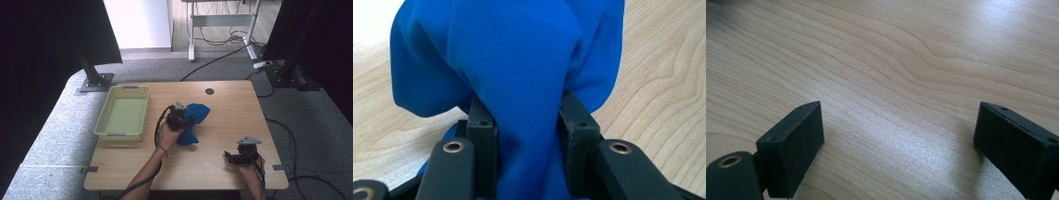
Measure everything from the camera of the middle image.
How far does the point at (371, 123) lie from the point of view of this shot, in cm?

It's about 17 centimeters away.

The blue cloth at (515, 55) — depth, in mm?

72 millimeters, roughly.

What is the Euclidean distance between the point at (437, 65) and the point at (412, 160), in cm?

I'd say 10 centimeters.

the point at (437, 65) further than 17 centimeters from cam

no

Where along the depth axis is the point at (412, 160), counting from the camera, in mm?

I'd estimate 166 millimeters.

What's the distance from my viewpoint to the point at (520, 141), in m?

The camera is 0.08 meters from the point at (520, 141).

